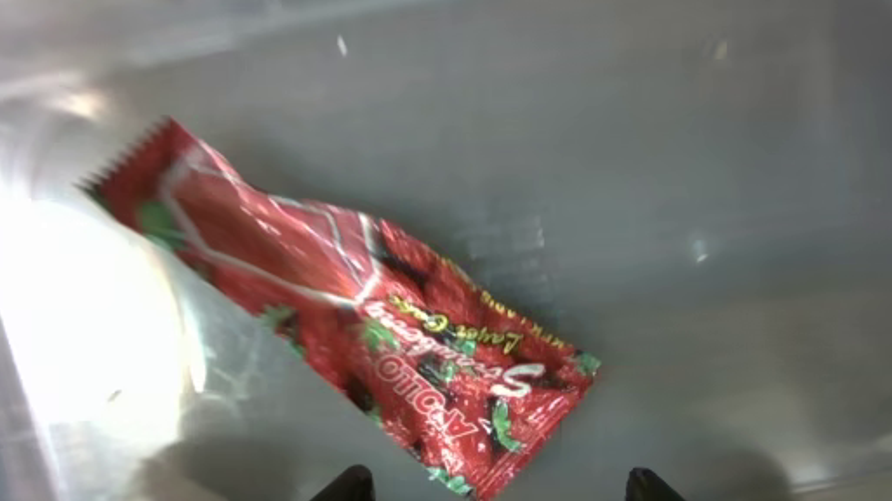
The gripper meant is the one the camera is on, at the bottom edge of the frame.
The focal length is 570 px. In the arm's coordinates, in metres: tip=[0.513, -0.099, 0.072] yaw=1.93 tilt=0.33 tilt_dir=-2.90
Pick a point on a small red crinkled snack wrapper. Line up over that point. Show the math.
Small red crinkled snack wrapper: at (463, 378)
Spot straight below the gripper: (490, 397)
Error right in the picture ≈ -0.008 m
Error up in the picture ≈ 0.005 m
Picture right, in the arm's axes = (cos(yaw), sin(yaw)) = (cos(1.93), sin(1.93)) = (-0.352, 0.936)
Picture up, in the arm's axes = (-sin(yaw), cos(yaw)) = (-0.936, -0.352)
Move = error right * picture right + error up * picture up = -0.008 * (-0.352, 0.936) + 0.005 * (-0.936, -0.352) = (-0.002, -0.009) m
Goal = tip + move = (0.513, -0.099) + (-0.002, -0.009) = (0.511, -0.108) m
Distance to move = sqrt((-0.002)^2 + (-0.009)^2) = 0.009 m
Already lined up (within 0.02 m)? 0.009 < 0.02, so yes
